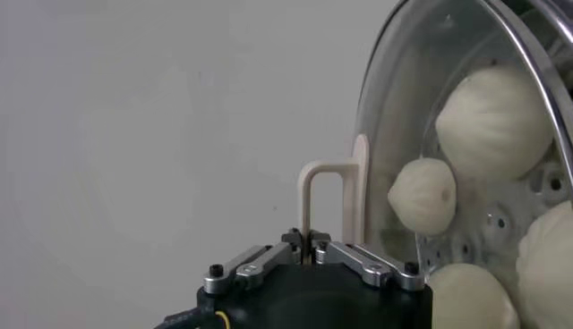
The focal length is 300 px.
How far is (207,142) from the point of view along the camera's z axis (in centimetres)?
50.9

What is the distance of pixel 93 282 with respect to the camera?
0.539 m

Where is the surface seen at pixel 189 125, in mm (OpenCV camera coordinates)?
(-172, -72, 504)

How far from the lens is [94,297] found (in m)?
0.542

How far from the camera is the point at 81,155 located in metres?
0.509

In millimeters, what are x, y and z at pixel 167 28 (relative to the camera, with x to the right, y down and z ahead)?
(-202, -231, 485)

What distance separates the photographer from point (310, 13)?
19.22 inches

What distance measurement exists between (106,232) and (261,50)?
425 millimetres

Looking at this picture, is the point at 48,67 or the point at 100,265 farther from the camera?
the point at 100,265

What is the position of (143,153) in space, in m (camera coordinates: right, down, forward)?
(-0.253, -0.024, 0.509)

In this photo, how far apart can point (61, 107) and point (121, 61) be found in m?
0.133

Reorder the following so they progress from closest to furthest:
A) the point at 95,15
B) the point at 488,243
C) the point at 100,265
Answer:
the point at 488,243
the point at 95,15
the point at 100,265

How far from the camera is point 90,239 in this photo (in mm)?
528

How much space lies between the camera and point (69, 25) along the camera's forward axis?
483 millimetres

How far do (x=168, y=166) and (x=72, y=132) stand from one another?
177mm

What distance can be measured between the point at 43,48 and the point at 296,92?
0.430 metres

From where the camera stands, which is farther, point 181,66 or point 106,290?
point 106,290

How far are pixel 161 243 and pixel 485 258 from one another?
494 mm

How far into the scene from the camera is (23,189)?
1.691ft

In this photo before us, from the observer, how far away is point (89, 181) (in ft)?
1.689

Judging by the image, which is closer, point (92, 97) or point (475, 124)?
point (475, 124)

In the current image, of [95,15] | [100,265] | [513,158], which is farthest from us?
[100,265]

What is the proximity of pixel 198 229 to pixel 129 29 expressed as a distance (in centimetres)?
35.9
